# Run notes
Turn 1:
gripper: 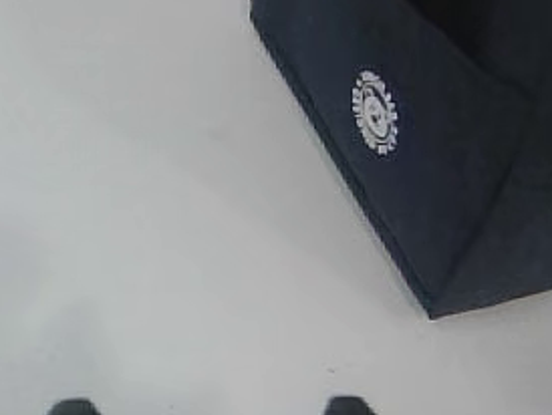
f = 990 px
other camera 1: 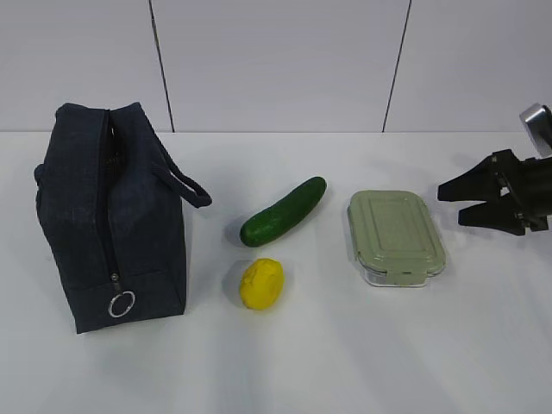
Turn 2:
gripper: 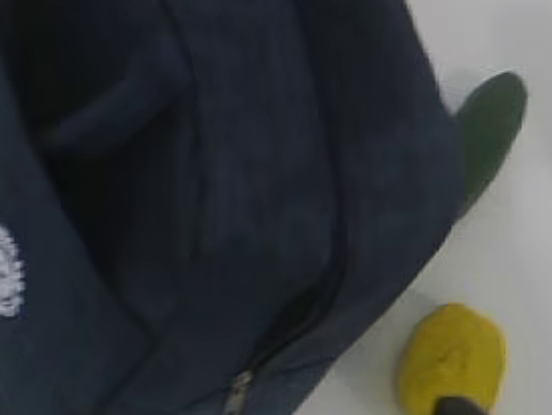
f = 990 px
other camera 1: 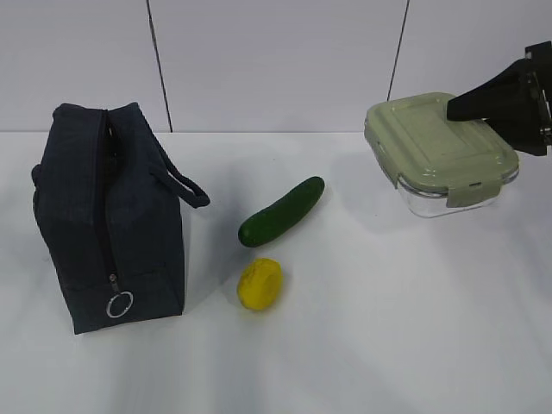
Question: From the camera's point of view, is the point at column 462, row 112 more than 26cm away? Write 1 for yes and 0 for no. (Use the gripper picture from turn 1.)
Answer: 1

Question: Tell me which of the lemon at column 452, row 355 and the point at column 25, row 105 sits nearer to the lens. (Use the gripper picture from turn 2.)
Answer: the point at column 25, row 105

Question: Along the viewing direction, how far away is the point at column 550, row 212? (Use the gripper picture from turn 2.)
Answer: 61.1cm

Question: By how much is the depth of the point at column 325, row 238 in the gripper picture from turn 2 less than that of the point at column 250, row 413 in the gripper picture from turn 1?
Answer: 8.7cm

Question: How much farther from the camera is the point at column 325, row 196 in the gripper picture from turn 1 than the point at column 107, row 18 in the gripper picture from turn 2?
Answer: 14.7cm

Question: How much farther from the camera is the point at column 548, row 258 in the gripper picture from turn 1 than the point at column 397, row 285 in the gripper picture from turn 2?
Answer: 6.8cm

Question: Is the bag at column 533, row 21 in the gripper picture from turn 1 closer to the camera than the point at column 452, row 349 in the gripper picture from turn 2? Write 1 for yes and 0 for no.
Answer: 1

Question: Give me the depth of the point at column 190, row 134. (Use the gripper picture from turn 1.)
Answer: 46.8cm

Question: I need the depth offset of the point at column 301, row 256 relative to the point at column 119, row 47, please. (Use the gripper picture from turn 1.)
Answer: -7.6cm

